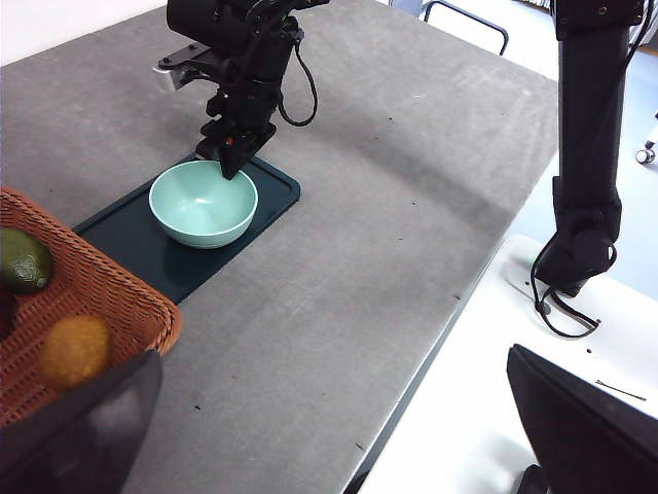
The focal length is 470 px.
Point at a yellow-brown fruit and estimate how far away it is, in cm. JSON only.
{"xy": [75, 351], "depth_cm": 41.2}
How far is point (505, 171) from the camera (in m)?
0.744
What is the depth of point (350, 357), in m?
0.501
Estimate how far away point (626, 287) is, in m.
0.621
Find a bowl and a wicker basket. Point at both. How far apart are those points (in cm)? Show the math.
Bowl: at (203, 202), depth ~ 60.0 cm
Wicker basket: at (124, 298), depth ~ 46.2 cm
Difference across the image ~ 11.5 cm
Depth difference = 60.0 - 46.2 = 13.8 cm
Straight-line distance = sqrt(difference across the image**2 + depth difference**2) = sqrt(11.5**2 + 13.8**2) = 18.0 cm
